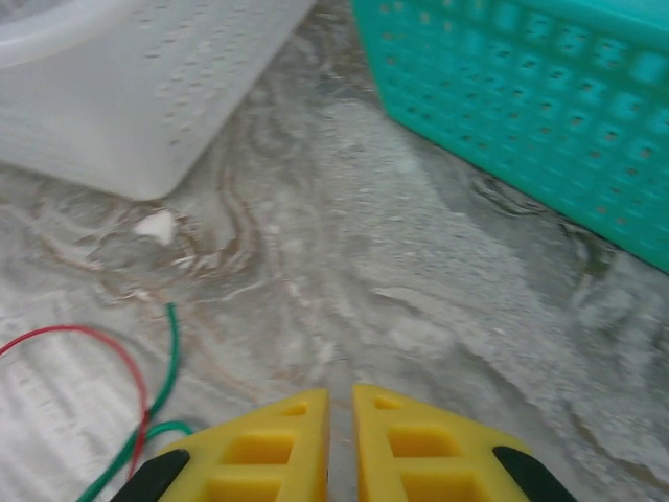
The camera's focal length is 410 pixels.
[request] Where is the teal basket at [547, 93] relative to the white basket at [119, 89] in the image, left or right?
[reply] Right
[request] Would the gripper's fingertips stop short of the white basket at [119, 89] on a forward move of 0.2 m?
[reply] No
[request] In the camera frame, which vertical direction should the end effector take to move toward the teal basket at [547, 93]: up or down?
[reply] Up
